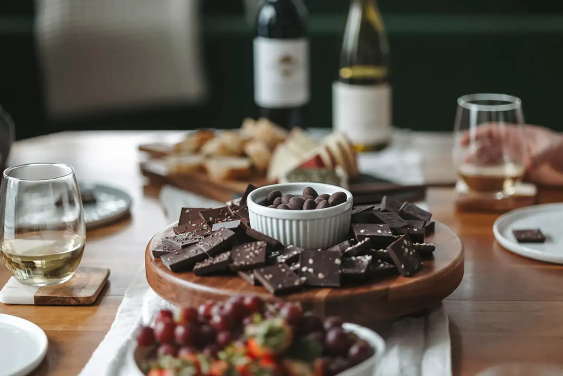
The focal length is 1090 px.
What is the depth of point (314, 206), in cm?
95.0
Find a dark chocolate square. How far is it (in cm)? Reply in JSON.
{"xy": [279, 279], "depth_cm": 88.3}
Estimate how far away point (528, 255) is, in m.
1.069
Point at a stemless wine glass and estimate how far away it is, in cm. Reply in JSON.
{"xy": [489, 143], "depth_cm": 122.8}
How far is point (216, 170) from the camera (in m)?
1.342
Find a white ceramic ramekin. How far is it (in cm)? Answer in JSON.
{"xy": [300, 220], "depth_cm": 94.1}
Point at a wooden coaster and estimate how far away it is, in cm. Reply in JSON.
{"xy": [494, 203], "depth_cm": 124.0}
